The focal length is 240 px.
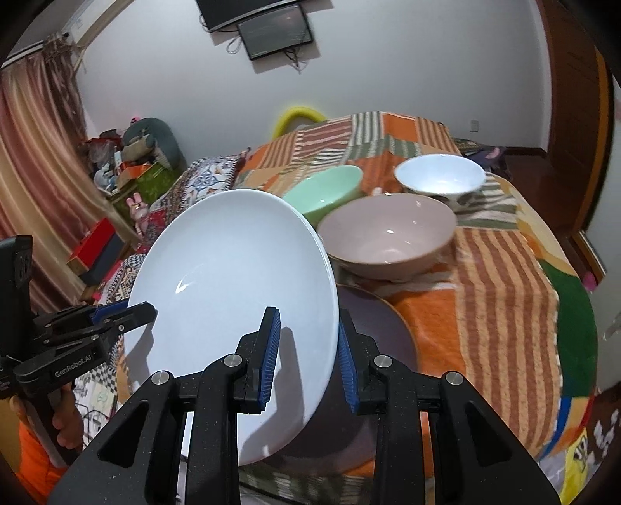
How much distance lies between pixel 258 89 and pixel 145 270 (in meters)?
1.506

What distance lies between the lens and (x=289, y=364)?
0.118m

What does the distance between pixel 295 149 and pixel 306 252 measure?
709mm

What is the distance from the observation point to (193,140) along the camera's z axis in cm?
146.8

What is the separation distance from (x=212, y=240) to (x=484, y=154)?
61.00 inches

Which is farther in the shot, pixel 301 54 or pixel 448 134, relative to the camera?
pixel 301 54

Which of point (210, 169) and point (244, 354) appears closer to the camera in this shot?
point (244, 354)

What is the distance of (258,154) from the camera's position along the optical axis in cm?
82.1

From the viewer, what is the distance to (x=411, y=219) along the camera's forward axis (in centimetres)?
27.5

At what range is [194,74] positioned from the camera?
1.110 m

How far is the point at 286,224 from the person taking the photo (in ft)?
0.478

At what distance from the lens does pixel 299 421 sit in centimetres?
9.3

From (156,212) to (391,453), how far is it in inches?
43.21

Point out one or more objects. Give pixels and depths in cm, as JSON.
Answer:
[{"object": "wide beige-pink bowl", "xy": [388, 237], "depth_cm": 29.3}, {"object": "bed", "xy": [501, 280], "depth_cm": 18.6}, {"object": "mint-green bowl", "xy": [330, 190], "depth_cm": 41.0}, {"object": "small white bowl", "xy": [439, 175], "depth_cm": 34.4}]

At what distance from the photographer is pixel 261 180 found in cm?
68.6

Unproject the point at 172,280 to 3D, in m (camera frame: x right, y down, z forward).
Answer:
(-0.114, 0.019, 0.186)

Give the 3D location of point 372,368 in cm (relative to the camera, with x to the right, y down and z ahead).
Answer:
(2.3, 3.7, 7.3)

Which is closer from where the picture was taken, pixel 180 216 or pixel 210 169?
pixel 180 216
